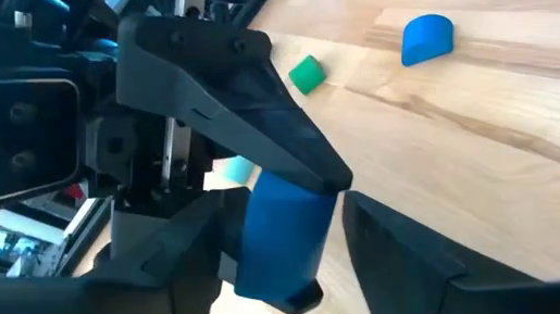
### Compute the depth of the blue block seen at 280,231 in camera coordinates.
A) 9.1 cm
B) 14.0 cm
A

### Compute the depth of pixel 291,253 in camera coordinates.
A) 1.2 cm
B) 4.7 cm
C) 2.4 cm
D) 9.2 cm
D

### Compute the depth of pixel 373,273 in camera coordinates.
A) 26.0 cm
B) 15.4 cm
C) 5.4 cm
D) 9.1 cm
D

### Compute the depth of pixel 495,215 in camera coordinates.
A) 6.6 cm
B) 20.3 cm
C) 11.6 cm
B

